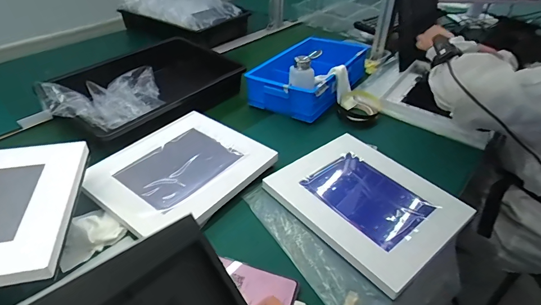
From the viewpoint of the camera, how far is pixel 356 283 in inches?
21.07

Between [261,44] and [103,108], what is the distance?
81.0 cm

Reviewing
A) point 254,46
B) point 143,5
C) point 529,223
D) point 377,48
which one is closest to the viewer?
point 529,223

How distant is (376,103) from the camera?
2.939 feet

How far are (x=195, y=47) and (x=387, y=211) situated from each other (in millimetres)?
721

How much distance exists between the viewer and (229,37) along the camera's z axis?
1.25m

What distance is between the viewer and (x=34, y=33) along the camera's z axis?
1.27 m

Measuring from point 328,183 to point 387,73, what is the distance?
1.633 feet

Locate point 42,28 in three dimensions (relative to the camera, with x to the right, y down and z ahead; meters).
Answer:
(-0.782, -0.425, 1.227)

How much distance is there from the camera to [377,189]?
680 millimetres

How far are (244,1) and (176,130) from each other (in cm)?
70.9

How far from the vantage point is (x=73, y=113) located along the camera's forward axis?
73.1cm

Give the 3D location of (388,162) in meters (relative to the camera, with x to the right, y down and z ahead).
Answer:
(0.242, 0.021, 0.735)

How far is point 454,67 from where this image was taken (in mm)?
745

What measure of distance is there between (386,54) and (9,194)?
0.97 m

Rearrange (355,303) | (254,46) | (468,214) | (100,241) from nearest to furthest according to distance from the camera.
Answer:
(355,303)
(100,241)
(468,214)
(254,46)

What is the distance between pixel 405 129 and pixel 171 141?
0.56m

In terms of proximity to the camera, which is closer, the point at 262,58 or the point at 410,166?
the point at 410,166

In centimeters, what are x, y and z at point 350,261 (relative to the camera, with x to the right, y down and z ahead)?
(12.6, 17.1, 56.3)

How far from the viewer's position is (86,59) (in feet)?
3.74

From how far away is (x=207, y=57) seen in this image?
3.419 feet

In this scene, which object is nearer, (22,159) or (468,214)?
(22,159)

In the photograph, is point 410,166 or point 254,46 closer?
point 410,166
